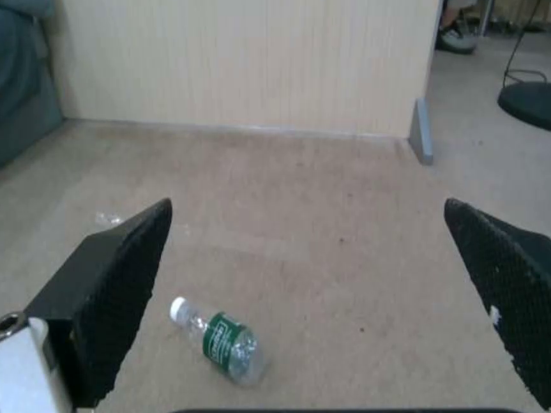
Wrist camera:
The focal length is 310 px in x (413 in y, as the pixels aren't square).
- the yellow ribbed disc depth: no yellow ribbed disc visible
